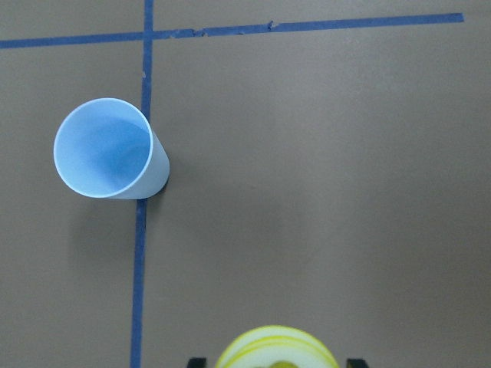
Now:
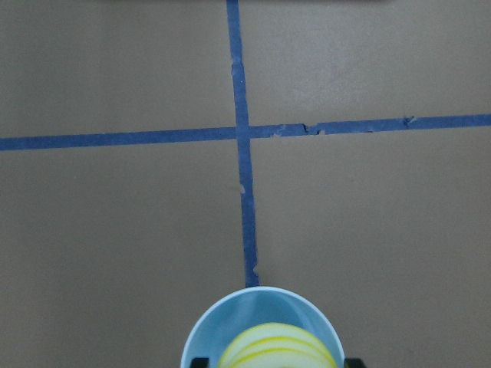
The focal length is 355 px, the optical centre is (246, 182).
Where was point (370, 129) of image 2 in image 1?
[242, 32]
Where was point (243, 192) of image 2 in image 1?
[144, 76]
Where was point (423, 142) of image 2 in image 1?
[281, 41]
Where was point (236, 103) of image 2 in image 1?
[145, 14]
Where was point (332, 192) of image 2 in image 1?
[208, 77]
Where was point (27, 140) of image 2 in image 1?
[2, 42]
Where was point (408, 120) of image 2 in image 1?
[271, 25]
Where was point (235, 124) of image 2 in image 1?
[142, 29]
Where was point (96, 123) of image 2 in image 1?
[47, 30]
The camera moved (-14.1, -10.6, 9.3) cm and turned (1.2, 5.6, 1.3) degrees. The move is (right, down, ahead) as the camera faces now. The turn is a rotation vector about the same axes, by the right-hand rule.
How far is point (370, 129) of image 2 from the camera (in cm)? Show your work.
Match in image 1: (242, 32)
Lens distortion: small
With the camera's turn undone = (242, 32) rotated by (-1.2, -5.6, -1.3) degrees = (204, 40)
Parallax in x = 204 - 370 = -166 px
Pixels from centre = 204 - 246 = -42 px
Depth = (focal length * move right - pixels from centre * move ahead) / parallax = (355 * (-14.1) - (-42) * 9.3) / (-166) = (-5005.5 - (-390.6)) / (-166) = -4614.9 / (-166) = 27.8 cm
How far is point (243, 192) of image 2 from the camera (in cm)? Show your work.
Match in image 1: (144, 76)
Lens distortion: small
With the camera's turn undone = (144, 76) rotated by (-1.2, -5.6, -1.3) degrees = (104, 83)
Parallax in x = 104 - 243 = -139 px
Pixels from centre = 104 - 246 = -142 px
Depth = (focal length * move right - pixels from centre * move ahead) / parallax = (355 * (-14.1) - (-142) * 9.3) / (-139) = (-5005.5 - (-1320.6)) / (-139) = -3684.9 / (-139) = 26.5 cm
